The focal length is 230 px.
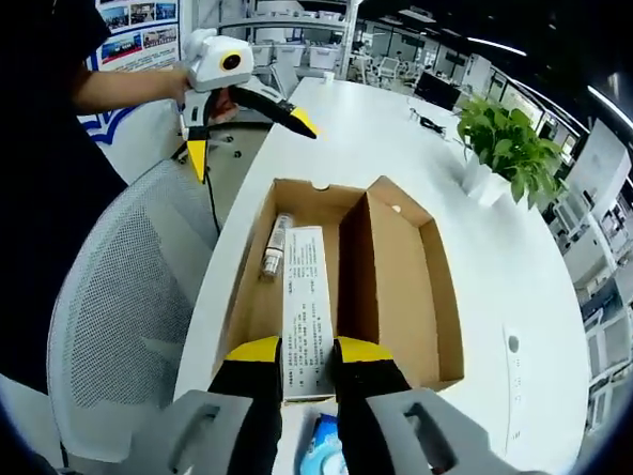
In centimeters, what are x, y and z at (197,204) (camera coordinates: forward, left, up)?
(34.7, 20.4, 5.7)

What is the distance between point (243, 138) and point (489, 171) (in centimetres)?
218.5

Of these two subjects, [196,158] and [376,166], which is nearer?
[196,158]

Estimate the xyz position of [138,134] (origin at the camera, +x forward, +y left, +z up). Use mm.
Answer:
(1194, 1359, 806)

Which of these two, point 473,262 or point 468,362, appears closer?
point 468,362

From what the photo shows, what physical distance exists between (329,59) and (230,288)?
232.7 centimetres

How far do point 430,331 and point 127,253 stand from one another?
44.6 cm

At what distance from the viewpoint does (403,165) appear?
613 millimetres

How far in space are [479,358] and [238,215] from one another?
1.731ft

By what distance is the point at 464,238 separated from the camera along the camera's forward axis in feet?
1.492

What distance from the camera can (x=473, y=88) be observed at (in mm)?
3940

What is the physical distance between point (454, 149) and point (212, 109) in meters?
0.952

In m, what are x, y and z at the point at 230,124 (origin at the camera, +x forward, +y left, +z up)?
(2.270, 0.996, 1.328)

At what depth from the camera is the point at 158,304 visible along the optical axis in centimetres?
26.9

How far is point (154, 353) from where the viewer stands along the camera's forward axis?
0.765ft

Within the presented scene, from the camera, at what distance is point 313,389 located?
92 millimetres

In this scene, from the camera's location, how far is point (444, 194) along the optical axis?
0.552m

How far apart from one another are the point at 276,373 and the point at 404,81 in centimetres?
660.4

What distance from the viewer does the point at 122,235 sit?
21.9 centimetres

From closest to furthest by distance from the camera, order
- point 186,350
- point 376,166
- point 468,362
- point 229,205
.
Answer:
point 186,350 → point 468,362 → point 376,166 → point 229,205

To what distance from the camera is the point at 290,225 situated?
0.377 metres

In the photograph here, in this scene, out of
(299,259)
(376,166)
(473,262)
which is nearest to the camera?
(299,259)

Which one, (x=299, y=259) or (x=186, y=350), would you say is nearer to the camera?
(x=299, y=259)
